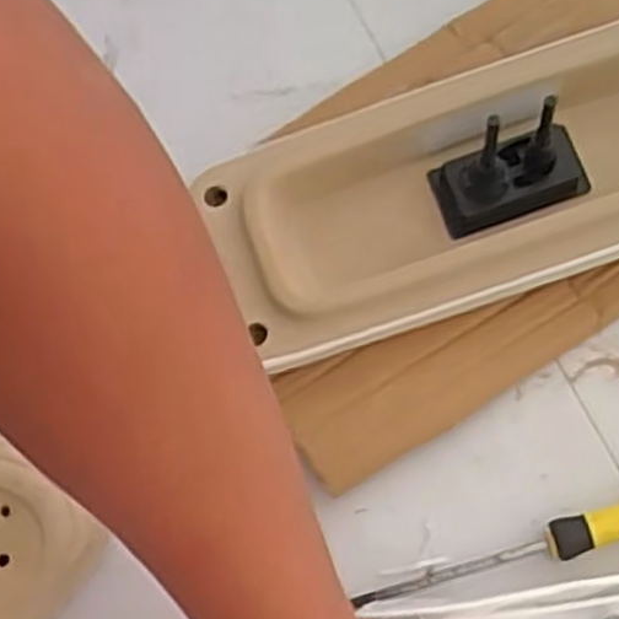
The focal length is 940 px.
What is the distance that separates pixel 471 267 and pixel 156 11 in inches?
10.28

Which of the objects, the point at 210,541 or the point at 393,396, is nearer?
the point at 210,541

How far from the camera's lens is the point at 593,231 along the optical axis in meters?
0.468

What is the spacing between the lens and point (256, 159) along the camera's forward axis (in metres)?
0.505

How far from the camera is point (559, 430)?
0.496 metres

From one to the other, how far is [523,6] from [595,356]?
20.0 cm

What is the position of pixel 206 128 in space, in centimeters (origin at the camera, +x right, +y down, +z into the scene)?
(-5.9, -10.5, 56.5)

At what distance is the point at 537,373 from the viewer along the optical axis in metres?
0.503

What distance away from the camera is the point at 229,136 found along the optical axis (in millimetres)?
563

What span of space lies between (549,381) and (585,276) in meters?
0.059

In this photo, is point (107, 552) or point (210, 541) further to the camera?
point (107, 552)

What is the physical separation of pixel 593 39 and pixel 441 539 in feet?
0.882

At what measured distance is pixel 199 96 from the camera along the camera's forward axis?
56.7 cm

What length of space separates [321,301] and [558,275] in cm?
12.6

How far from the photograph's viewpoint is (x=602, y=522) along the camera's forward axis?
0.462 m

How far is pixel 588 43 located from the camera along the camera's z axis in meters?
0.486

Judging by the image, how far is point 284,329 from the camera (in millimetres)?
482

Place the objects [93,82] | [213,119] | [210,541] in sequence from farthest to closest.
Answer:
[213,119] → [210,541] → [93,82]

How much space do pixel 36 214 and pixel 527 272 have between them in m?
0.315

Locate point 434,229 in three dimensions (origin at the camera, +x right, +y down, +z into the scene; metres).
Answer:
(0.066, -0.043, 0.505)

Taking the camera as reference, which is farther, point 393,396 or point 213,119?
point 213,119

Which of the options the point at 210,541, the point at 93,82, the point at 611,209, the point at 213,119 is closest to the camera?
the point at 93,82

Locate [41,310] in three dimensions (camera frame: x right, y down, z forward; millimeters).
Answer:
(-61, 0, 218)
